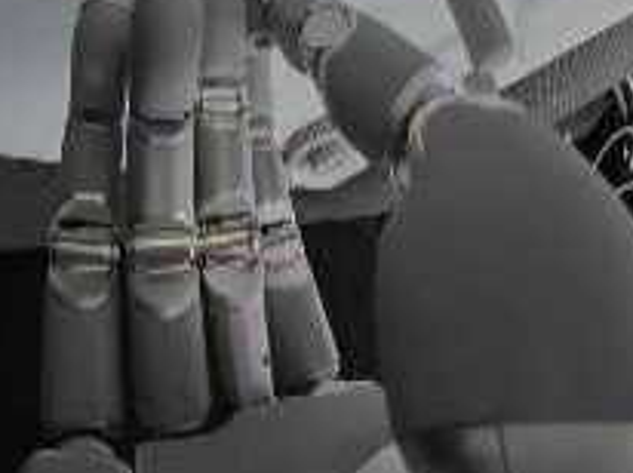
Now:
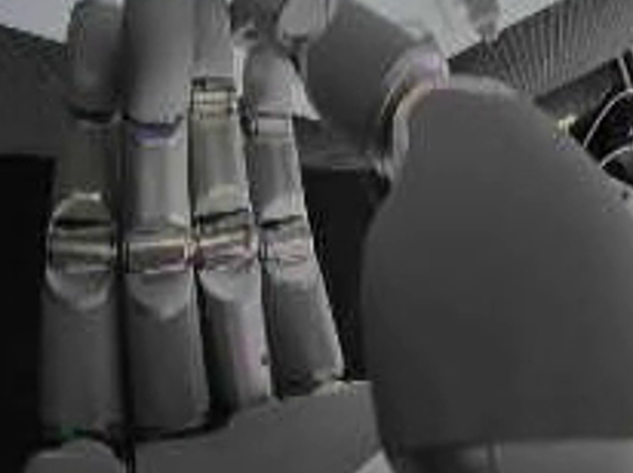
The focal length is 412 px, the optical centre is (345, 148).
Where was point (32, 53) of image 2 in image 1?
[35, 171]
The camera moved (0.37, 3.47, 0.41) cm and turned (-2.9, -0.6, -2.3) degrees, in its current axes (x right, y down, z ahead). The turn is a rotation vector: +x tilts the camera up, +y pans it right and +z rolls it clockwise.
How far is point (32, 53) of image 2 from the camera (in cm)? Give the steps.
Match in image 1: (35, 171)
Lens distortion: too large to triangulate
Depth ≈ 18.1 cm
